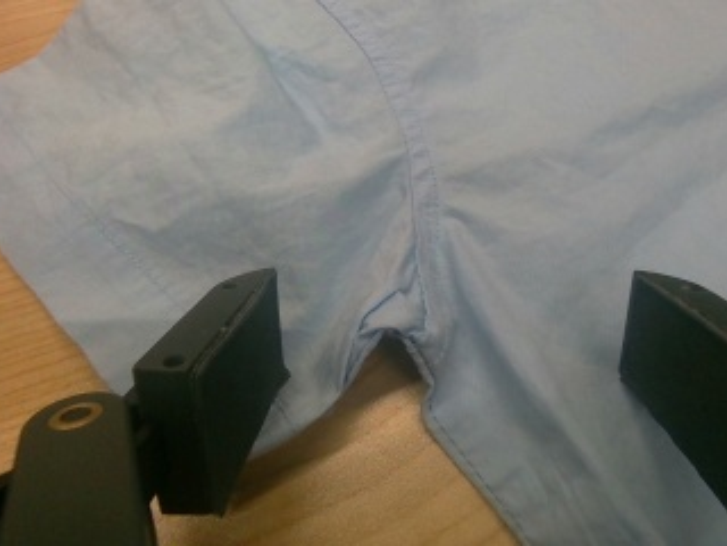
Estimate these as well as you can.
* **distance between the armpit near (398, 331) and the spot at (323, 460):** 3.1 centimeters
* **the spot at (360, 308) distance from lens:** 9.3 centimeters
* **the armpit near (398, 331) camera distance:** 8.7 centimeters
